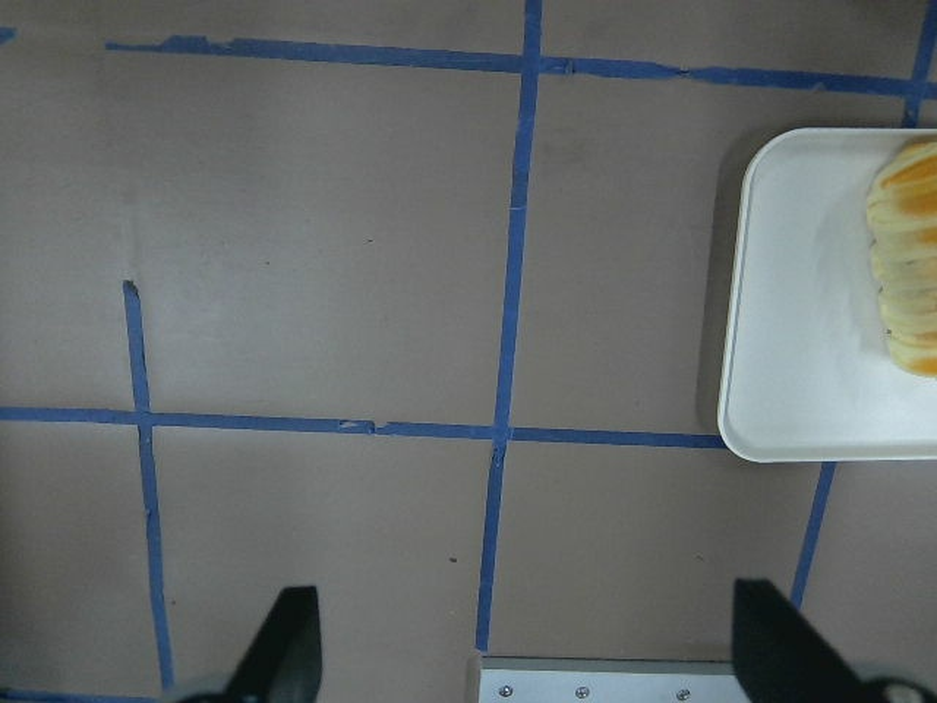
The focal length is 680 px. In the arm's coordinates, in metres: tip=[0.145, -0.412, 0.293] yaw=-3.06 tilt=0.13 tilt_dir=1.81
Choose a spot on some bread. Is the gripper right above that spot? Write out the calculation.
Bread: at (902, 196)
Spot straight below the gripper: (480, 331)
Gap right in the image ≈ 0.248 m
Gap up in the image ≈ 0.082 m
Image right, in the arm's axes = (cos(yaw), sin(yaw)) = (cos(-3.06), sin(-3.06)) = (-0.997, -0.082)
Image up, in the arm's axes = (-sin(yaw), cos(yaw)) = (0.082, -0.997)
Move = gap right × image right + gap up × image up = 0.248 × (-0.997, -0.082) + 0.082 × (0.082, -0.997) = (-0.241, -0.102) m
Goal = tip + move = (0.145, -0.412) + (-0.241, -0.102) = (-0.096, -0.514) m
Distance to move = √((-0.241)² + (-0.102)²) = 0.262 m
Lined up (within 0.02 m)? 0.262 ≥ 0.02, so no
